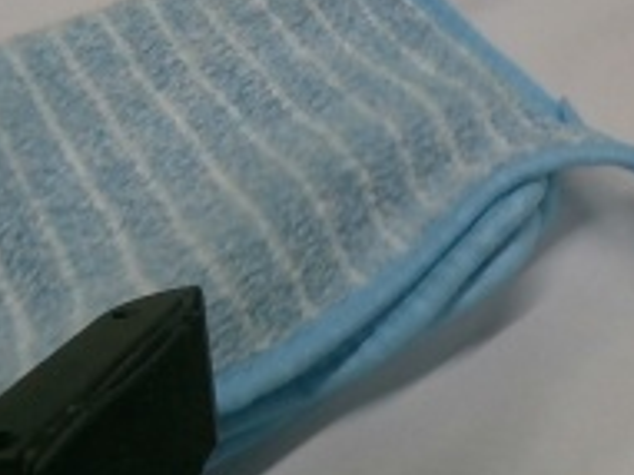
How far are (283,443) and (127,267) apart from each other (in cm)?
5.3

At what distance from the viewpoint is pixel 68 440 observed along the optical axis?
6.8 centimetres

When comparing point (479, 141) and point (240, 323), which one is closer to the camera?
point (240, 323)

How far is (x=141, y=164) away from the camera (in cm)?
19.0

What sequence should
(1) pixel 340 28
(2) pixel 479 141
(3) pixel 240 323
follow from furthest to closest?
1. (1) pixel 340 28
2. (2) pixel 479 141
3. (3) pixel 240 323

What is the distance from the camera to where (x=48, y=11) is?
270mm

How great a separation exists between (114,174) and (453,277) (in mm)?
87

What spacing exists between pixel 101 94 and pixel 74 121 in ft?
0.035

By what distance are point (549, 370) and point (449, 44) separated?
3.86 inches

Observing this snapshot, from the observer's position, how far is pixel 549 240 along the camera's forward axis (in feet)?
0.633

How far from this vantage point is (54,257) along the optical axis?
175 mm

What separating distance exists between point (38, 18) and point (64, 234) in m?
0.121

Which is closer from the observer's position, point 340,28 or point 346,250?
point 346,250

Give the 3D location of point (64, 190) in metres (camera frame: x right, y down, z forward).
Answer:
(-0.059, -0.011, 0.187)

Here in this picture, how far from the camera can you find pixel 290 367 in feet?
0.500

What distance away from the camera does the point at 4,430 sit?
0.068 metres

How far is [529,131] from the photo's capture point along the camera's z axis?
0.616 feet

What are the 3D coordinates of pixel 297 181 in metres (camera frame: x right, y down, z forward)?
(-0.004, -0.013, 0.174)

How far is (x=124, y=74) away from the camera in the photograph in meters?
0.211

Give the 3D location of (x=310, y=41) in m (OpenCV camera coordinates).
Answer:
(-0.001, -0.055, 0.211)

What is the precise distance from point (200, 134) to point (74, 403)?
0.131 meters

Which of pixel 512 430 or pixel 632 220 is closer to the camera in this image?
pixel 512 430

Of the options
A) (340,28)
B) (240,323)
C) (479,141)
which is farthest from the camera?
(340,28)
